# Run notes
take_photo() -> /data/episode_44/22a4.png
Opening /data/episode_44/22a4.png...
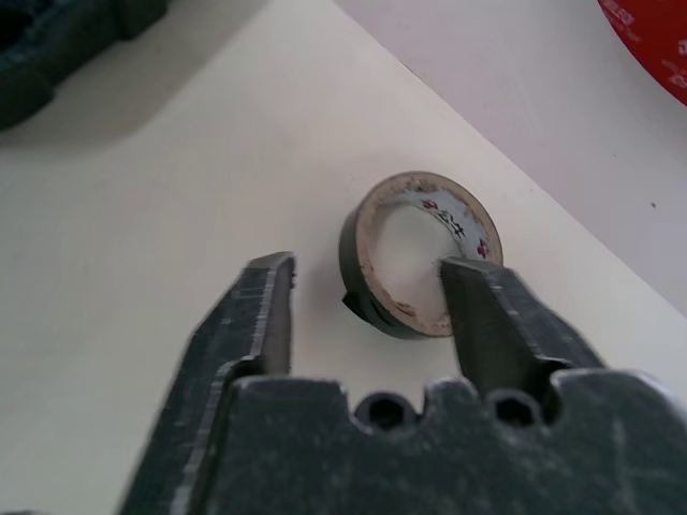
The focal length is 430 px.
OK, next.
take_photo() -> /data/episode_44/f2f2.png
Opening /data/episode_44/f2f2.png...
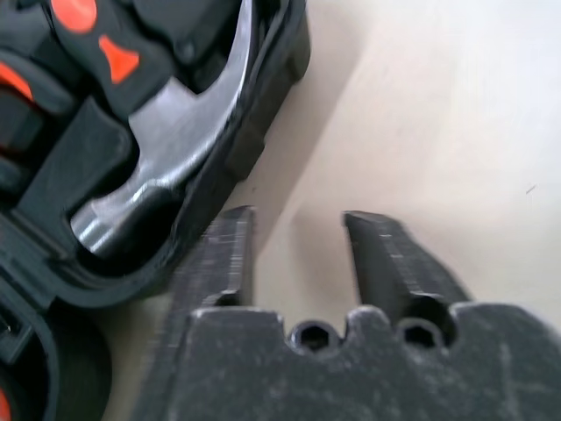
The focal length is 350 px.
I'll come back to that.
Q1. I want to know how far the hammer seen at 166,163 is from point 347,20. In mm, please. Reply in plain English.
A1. Measured point to point, the hammer seen at 166,163 and point 347,20 are 87 mm apart.

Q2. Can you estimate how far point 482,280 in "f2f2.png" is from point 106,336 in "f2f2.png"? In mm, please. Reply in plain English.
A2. Going straight from point 106,336 in "f2f2.png" to point 482,280 in "f2f2.png" covers 132 mm.

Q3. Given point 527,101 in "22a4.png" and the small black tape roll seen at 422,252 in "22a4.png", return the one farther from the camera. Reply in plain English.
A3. Of point 527,101 in "22a4.png" and the small black tape roll seen at 422,252 in "22a4.png", the one sitting further away is point 527,101 in "22a4.png".

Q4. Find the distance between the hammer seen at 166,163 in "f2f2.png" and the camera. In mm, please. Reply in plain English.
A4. From the look of it, the hammer seen at 166,163 in "f2f2.png" is 114 mm from the camera.

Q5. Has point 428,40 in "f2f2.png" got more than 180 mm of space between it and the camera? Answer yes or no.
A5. No

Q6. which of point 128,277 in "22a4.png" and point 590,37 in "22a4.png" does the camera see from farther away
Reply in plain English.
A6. Between point 128,277 in "22a4.png" and point 590,37 in "22a4.png", the greater distance from the camera belongs to point 590,37 in "22a4.png".

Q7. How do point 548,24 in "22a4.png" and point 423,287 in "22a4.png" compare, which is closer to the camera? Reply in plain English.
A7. The nearer to the camera, of point 548,24 in "22a4.png" and point 423,287 in "22a4.png", is point 423,287 in "22a4.png".

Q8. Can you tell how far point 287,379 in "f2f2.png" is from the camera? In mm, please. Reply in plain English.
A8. Along the camera's viewing axis, point 287,379 in "f2f2.png" is 45 mm out.

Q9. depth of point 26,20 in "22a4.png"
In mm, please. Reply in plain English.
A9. From the look of it, point 26,20 in "22a4.png" is 105 mm from the camera.

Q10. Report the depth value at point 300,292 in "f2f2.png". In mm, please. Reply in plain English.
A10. In camera coordinates, point 300,292 in "f2f2.png" has a depth of 112 mm.

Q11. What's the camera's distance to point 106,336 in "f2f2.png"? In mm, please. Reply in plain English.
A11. Point 106,336 in "f2f2.png" sits 133 mm from the camera.

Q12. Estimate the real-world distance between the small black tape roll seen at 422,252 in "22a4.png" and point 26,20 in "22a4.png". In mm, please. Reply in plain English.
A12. The segment joining the small black tape roll seen at 422,252 in "22a4.png" and point 26,20 in "22a4.png" has a length of 125 mm.

